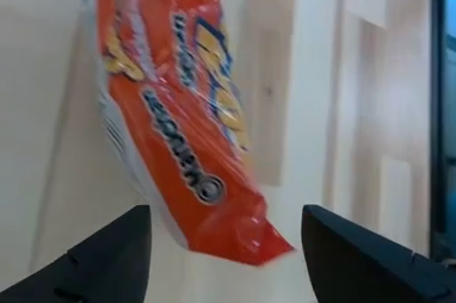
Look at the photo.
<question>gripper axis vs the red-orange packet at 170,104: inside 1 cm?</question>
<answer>nope</answer>
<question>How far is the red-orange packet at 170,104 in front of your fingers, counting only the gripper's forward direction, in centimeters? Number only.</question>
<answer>0.6</answer>
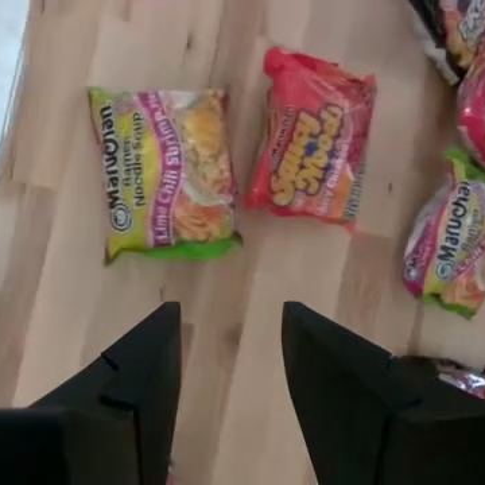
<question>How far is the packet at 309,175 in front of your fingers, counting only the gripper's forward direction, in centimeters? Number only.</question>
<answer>25.6</answer>
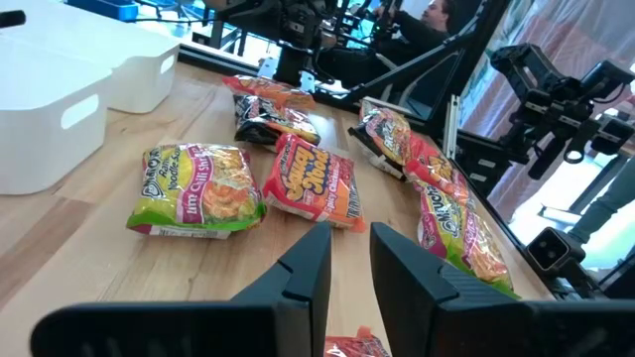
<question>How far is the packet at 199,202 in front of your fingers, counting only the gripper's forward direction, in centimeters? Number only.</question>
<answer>15.5</answer>
